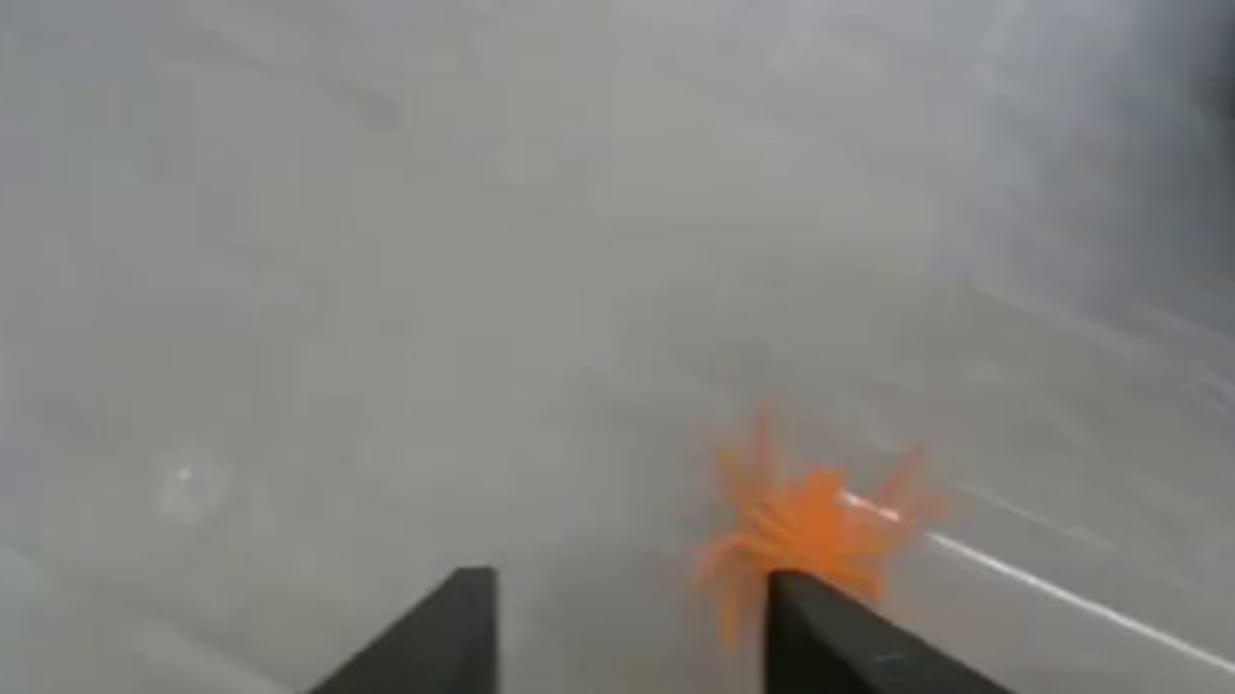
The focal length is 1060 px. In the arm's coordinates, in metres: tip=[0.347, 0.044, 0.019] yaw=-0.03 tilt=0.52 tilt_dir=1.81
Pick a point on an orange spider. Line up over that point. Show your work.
Orange spider: at (808, 526)
Going straight down, the gripper lands at: (670, 627)
Error right in the picture ≈ 0.019 m
Error up in the picture ≈ 0.013 m
Picture right, in the arm's axes = (cos(yaw), sin(yaw)) = (cos(-0.03), sin(-0.03)) = (1.000, -0.030)
Picture up, in the arm's axes = (-sin(yaw), cos(yaw)) = (0.030, 1.000)
Move = error right · picture right + error up · picture up = 0.019 · (1.000, -0.030) + 0.013 · (0.030, 1.000) = (0.019, 0.012) m
Goal = tip + move = (0.347, 0.044) + (0.019, 0.012) = (0.366, 0.056) m
Distance to move = √(0.019² + 0.012²) = 0.022 m
Already lined up (within 0.02 m)? 0.022 ≥ 0.02, so no
